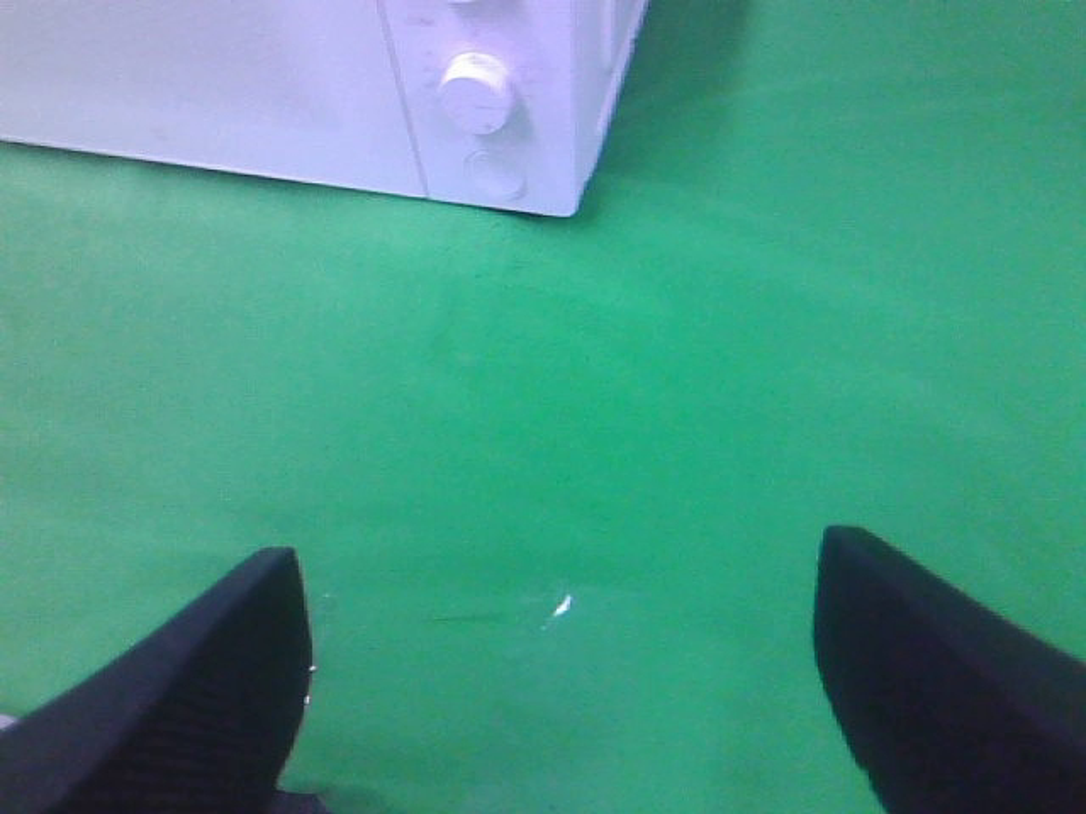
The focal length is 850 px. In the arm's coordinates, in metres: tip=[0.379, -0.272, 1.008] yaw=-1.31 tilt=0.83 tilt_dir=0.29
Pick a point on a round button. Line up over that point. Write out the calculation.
Round button: at (477, 97)
Going straight down, the gripper lands at: (555, 757)
Error right in the picture ≈ -0.036 m
Error up in the picture ≈ 0.291 m
Picture right, in the arm's axes = (cos(yaw), sin(yaw)) = (cos(-1.31), sin(-1.31)) = (0.258, -0.966)
Picture up, in the arm's axes = (-sin(yaw), cos(yaw)) = (0.966, 0.258)
Move = error right · picture right + error up · picture up = -0.036 · (0.258, -0.966) + 0.291 · (0.966, 0.258) = (0.272, 0.110) m
Target = tip + move = (0.379, -0.272) + (0.272, 0.110) = (0.651, -0.162) m
Length of the move = √(0.272² + 0.110²) = 0.293 m
Lined up to begin with (within 0.02 m)? 0.293 ≥ 0.02, so no
